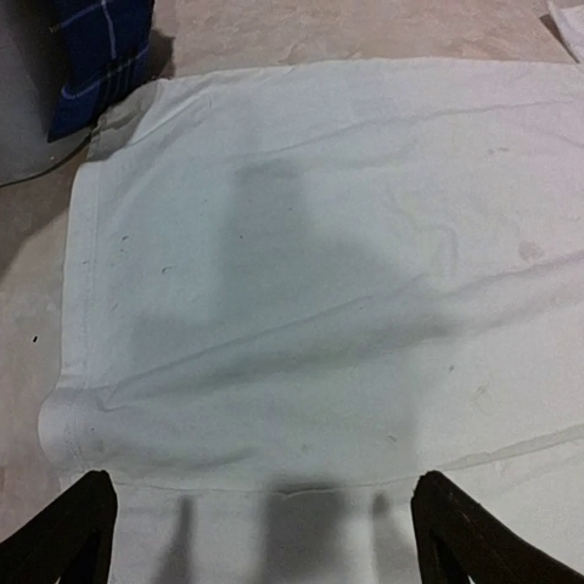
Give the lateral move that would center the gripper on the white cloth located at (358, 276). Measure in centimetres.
Right: 4.8 cm
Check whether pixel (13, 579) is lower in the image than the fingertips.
Yes
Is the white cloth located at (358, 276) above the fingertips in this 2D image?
Yes
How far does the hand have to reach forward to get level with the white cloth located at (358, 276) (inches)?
5.0 in
